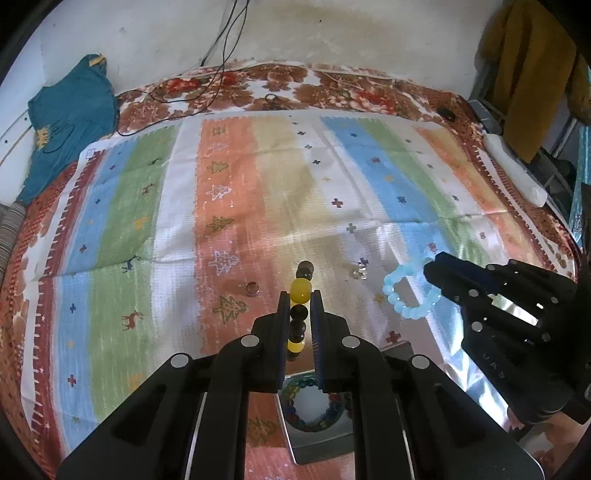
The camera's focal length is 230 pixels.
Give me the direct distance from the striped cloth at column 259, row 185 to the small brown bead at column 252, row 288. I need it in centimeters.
Looks like 18.5 centimeters.
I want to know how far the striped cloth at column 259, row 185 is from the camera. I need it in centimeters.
It's about 37.7 centimeters away.
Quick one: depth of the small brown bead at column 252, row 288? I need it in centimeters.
27.9 centimeters or so.
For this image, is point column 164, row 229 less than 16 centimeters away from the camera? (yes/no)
No.
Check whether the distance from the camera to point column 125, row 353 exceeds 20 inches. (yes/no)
No.
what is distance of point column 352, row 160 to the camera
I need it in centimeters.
Estimated at 45.1 centimeters.
